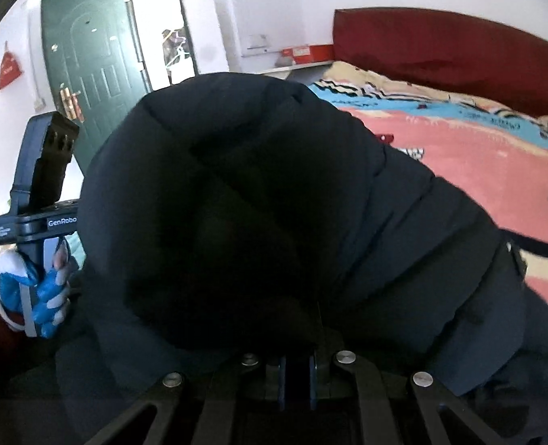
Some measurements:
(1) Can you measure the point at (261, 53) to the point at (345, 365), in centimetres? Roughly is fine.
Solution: About 154 centimetres.
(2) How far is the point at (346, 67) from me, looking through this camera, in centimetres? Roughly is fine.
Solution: It's 120 centimetres away.
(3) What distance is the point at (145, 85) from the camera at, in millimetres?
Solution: I'd estimate 1623 millimetres.
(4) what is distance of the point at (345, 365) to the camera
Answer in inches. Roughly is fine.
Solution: Approximately 3 inches.
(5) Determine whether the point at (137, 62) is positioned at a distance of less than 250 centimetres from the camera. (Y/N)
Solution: Y
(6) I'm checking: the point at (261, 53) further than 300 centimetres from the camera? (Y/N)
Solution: N
